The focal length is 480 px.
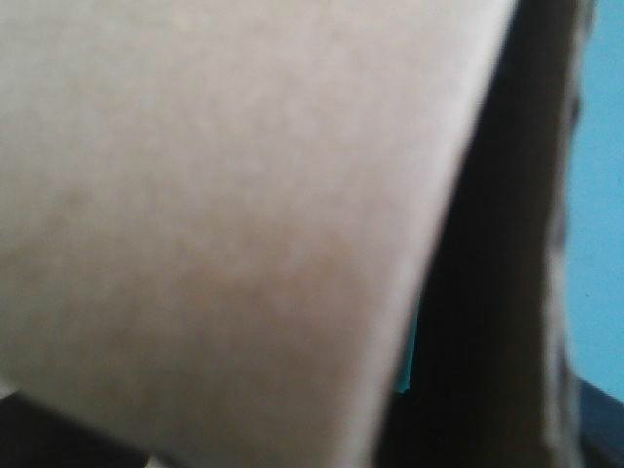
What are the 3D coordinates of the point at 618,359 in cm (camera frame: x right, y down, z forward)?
(12.4, 6.0, 19.6)

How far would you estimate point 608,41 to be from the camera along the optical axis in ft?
0.742

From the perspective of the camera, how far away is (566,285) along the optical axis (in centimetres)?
20.1

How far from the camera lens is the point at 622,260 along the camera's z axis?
0.670 ft

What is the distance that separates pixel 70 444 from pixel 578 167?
0.713 ft

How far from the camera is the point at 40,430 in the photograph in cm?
6.8

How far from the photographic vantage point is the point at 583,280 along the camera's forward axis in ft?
0.669

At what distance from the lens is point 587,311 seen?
7.91 inches

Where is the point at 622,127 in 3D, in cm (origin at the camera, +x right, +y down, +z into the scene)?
(13.9, -3.7, 21.7)

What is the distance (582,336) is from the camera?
0.653 ft

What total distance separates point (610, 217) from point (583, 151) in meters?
0.031

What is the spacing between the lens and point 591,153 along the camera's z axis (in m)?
0.216

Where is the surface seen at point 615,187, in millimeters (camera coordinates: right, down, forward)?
(132, -10, 211)

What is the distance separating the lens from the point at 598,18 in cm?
22.8
